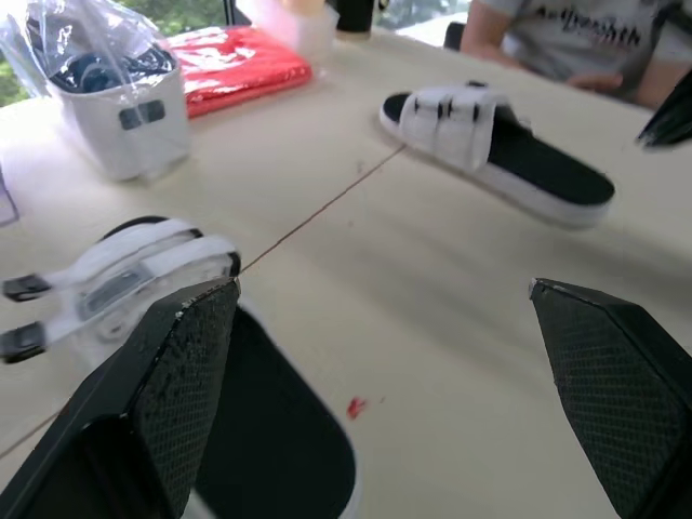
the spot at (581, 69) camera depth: 88 centimeters
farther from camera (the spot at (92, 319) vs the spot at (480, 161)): the spot at (480, 161)
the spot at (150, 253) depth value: 22 centimeters
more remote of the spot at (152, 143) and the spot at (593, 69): the spot at (593, 69)
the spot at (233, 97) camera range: 49 centimeters
